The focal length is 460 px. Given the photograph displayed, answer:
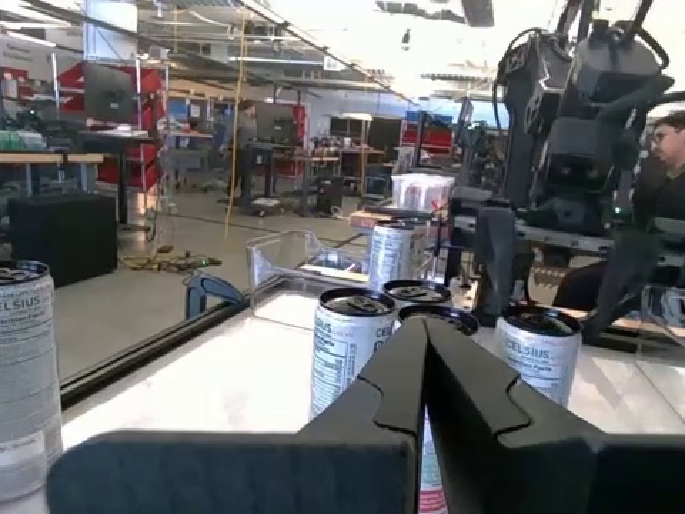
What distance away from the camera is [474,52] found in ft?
14.608

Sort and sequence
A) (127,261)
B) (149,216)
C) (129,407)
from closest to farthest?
(129,407) < (127,261) < (149,216)

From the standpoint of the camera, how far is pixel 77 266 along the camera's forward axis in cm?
367.8

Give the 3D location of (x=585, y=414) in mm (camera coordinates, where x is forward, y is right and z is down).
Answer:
(488, 272, 176)

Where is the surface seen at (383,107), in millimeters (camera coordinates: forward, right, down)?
(4862, 440, -1570)

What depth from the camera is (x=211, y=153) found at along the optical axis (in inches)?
201.33

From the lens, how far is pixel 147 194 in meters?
4.684

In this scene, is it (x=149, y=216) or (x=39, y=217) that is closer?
(x=39, y=217)

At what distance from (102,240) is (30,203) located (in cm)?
54.7

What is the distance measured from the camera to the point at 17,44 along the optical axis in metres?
4.197

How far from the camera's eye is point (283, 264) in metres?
0.817

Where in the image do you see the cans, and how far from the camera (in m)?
(353,343), 0.308 m

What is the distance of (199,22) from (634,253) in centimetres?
537.0

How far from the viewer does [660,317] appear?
2.128 feet

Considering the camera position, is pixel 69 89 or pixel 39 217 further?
pixel 69 89

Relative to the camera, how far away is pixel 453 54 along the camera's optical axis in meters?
4.497

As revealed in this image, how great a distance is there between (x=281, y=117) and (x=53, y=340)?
4.893 m

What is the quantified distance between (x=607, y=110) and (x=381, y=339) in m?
0.230
